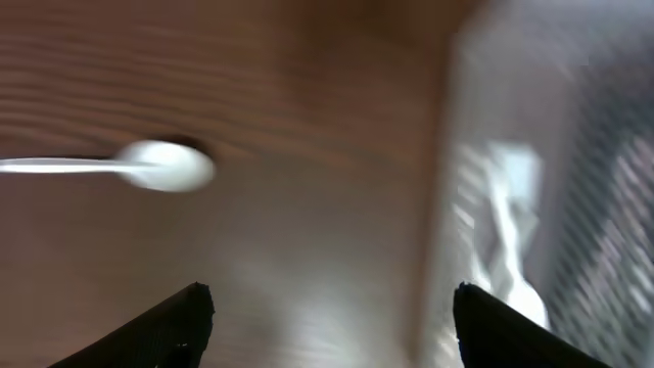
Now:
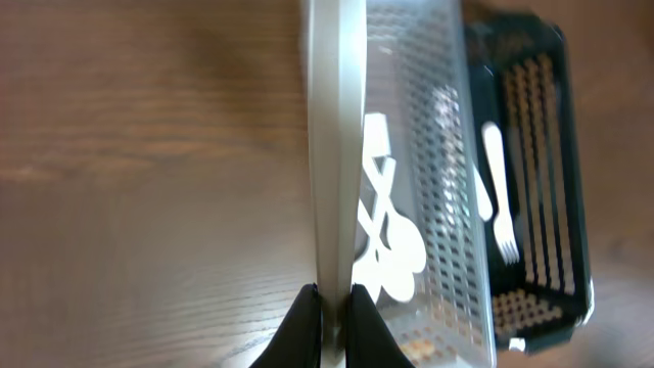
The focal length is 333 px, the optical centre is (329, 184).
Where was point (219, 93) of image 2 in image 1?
[354, 94]
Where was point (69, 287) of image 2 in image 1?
[158, 267]
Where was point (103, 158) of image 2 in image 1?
[216, 143]
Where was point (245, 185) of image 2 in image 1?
[357, 206]
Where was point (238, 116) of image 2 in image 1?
[369, 124]
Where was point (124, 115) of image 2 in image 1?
[247, 98]
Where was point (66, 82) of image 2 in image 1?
[199, 52]
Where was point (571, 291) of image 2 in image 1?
out of view
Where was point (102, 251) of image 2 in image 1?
[195, 240]
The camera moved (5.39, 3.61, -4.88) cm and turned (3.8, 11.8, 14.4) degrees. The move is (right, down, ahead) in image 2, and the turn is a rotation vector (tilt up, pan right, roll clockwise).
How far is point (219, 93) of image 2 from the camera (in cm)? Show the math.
Same point in image 1: (354, 94)
Lens distortion: small
Corrected for the turn = (354, 94) rotated by (-3.8, -11.8, -14.4) degrees = (266, 121)
Shift in x = 266 − 219 = 47 px
Pixels from centre = 266 − 329 = -63 px
Depth = (focal length × move right − pixels from centre × move ahead) / shift = (333 × 5.39 − (-63) × (-4.88)) / 47 = (1794.87 − 307.44) / 47 = 1487.43 / 47 = 31.6 cm
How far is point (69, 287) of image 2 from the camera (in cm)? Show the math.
Same point in image 1: (158, 267)
Lens distortion: small
Corrected for the turn = (158, 267) rotated by (-3.8, -11.8, -14.4) degrees = (90, 360)
Shift in y = 360 − 287 = 73 px
Pixels from centre = 360 − 184 = 176 px
Depth = (focal length × move down − pixels from centre × move ahead) / shift = (333 × 3.61 − 176 × (-4.88)) / 73 = (1202.13 − (-858.88)) / 73 = 2061.01 / 73 = 28.2 cm
